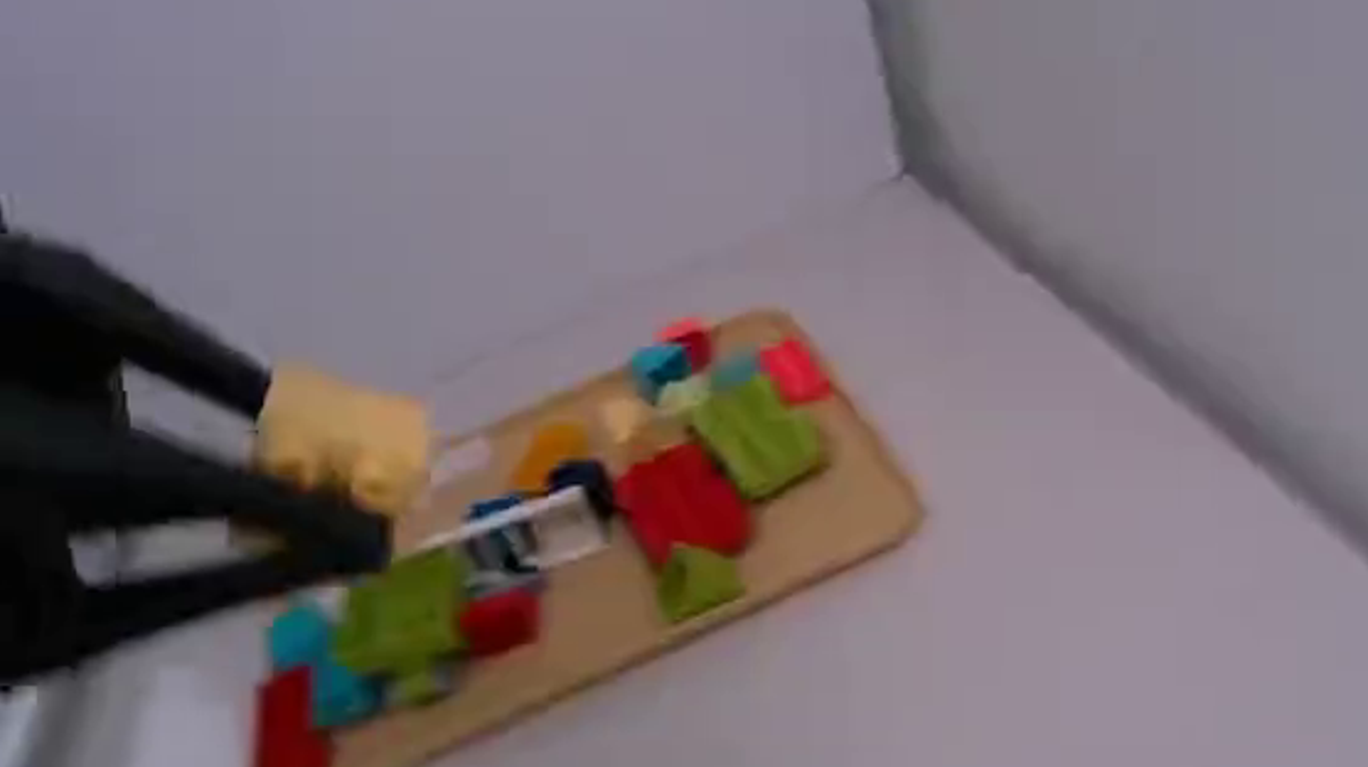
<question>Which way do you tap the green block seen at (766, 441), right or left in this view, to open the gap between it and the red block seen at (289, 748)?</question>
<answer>Right</answer>
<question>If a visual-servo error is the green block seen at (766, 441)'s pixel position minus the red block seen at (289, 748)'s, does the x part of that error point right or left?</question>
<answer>Right</answer>
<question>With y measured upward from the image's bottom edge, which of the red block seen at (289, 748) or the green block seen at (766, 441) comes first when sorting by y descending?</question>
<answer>The green block</answer>
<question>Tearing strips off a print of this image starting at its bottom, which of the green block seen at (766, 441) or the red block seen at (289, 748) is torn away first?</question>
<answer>The red block</answer>
